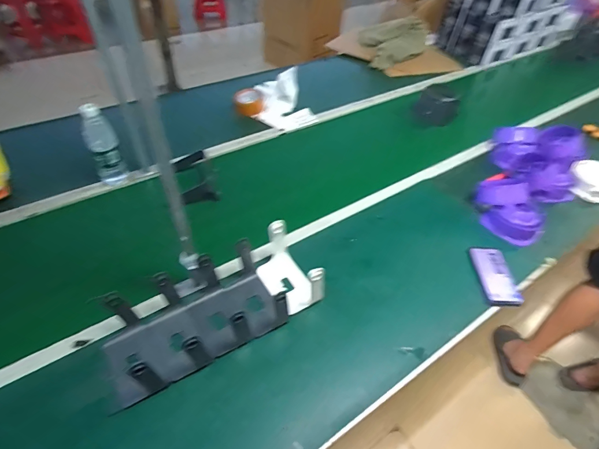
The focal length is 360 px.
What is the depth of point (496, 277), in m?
0.850
